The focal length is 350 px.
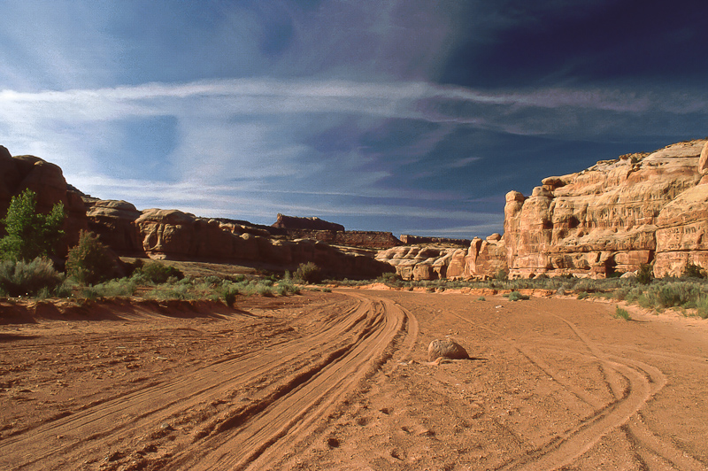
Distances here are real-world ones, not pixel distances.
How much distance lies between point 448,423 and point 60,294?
1307 centimetres

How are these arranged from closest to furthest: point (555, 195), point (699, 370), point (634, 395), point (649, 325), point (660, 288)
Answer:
point (634, 395), point (699, 370), point (649, 325), point (660, 288), point (555, 195)

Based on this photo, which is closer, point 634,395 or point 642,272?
point 634,395

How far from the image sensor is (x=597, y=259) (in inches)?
1521

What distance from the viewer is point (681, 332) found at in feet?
28.5

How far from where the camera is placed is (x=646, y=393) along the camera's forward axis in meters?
4.15

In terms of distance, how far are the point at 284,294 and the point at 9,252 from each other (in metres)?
14.5

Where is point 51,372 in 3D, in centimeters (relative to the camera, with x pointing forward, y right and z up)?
(459, -393, -178)

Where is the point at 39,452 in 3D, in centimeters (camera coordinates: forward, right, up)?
(260, -232, -160)

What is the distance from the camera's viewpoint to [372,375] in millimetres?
5016

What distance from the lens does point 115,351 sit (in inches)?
233

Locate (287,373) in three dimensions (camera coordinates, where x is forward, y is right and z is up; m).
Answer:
(4.98, -0.94, -1.94)

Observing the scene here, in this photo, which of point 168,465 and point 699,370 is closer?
point 168,465

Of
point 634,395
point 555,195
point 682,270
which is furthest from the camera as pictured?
point 555,195

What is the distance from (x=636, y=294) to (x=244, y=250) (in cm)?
4983

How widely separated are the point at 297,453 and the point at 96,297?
35.7ft

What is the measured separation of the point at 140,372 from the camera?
4.78 metres

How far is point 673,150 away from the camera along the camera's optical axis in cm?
3847

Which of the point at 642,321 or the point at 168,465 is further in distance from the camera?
the point at 642,321

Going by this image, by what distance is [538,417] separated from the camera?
3486 mm

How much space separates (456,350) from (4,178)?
3938 centimetres

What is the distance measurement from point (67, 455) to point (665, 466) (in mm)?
4308

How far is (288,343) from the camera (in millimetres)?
7285
